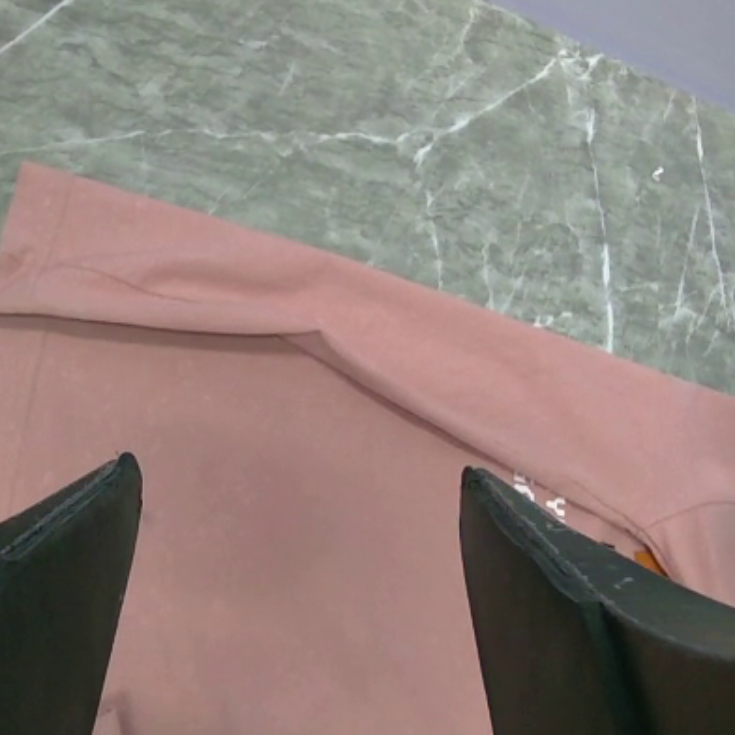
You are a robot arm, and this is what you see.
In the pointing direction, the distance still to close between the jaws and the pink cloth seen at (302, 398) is 16 centimetres.
